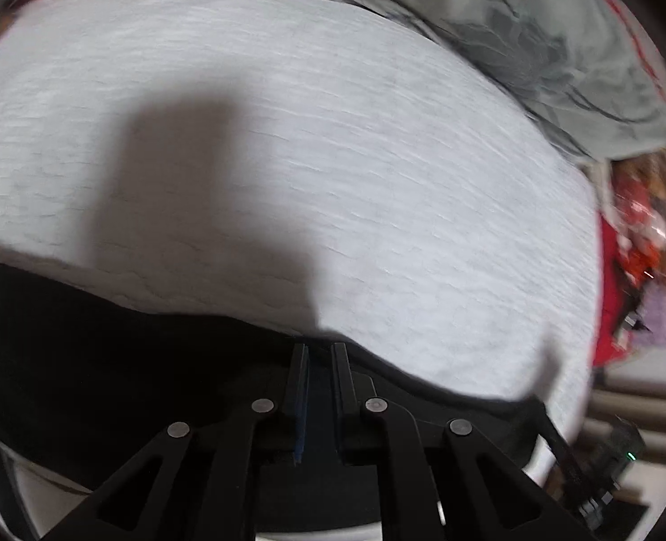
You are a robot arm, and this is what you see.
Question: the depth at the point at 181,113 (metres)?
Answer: About 0.140 metres

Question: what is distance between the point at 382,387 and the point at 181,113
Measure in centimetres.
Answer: About 22.2 centimetres

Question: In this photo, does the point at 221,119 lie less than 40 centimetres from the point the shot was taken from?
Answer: Yes

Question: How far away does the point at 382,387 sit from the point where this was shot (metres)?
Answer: About 0.161 metres

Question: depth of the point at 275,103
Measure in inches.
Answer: About 6.4 inches

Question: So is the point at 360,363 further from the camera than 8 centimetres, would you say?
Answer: Yes

